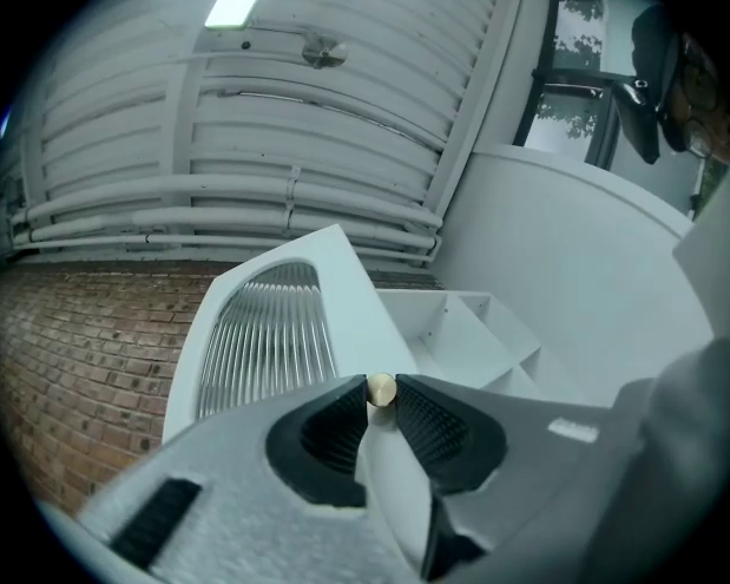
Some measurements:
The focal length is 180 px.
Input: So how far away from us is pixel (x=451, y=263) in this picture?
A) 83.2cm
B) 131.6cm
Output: B)
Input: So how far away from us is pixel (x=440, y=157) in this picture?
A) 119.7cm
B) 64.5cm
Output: A)
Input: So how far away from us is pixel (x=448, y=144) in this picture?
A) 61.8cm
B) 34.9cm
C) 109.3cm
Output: C)
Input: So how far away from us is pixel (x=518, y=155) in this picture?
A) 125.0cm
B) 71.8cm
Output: B)
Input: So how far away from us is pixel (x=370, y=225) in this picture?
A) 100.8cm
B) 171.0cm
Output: A)
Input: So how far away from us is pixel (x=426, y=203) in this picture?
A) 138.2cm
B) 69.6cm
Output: A)
